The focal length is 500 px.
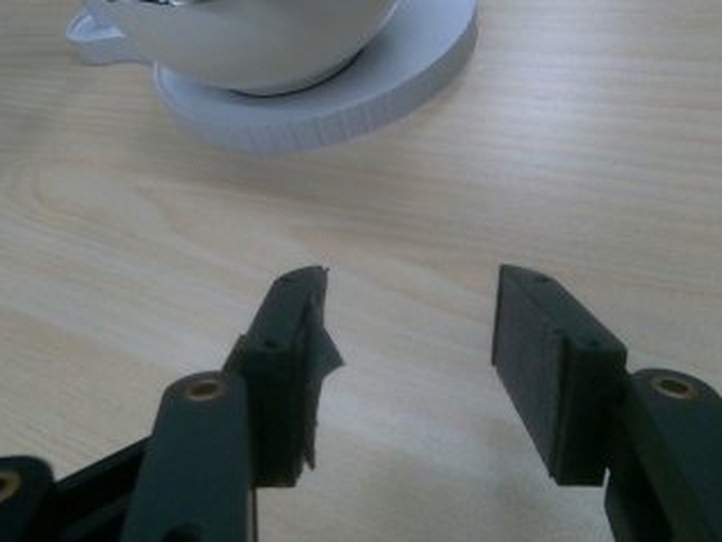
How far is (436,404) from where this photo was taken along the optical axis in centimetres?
14.0

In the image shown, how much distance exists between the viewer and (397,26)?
0.231m

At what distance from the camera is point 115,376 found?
169mm

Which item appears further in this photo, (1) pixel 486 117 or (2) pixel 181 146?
(2) pixel 181 146

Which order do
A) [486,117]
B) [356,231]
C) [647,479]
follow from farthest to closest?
[486,117] > [356,231] > [647,479]

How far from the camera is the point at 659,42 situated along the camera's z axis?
0.209m

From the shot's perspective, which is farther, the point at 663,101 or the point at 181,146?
the point at 181,146

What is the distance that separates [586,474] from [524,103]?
0.167 metres

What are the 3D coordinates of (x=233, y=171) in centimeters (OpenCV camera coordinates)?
(-5.6, -4.4, 21.8)

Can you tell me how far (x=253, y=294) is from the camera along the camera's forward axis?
0.176 metres

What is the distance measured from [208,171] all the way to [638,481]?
20.2 centimetres

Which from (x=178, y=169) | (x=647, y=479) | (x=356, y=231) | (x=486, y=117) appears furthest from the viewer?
(x=178, y=169)

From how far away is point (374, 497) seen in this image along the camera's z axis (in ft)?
0.423

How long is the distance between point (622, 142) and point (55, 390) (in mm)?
221

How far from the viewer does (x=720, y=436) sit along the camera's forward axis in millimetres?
58

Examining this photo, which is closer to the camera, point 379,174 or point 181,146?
point 379,174

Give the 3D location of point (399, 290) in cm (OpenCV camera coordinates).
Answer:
(1.3, 0.6, 16.4)

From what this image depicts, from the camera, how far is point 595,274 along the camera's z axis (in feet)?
0.499

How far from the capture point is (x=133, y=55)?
295 millimetres

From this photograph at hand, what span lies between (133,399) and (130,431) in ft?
0.036

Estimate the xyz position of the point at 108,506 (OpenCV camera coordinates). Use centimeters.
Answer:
(-3.1, 2.9, 6.2)

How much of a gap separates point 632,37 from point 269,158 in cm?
16.7

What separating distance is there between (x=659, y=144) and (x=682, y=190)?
0.023 m
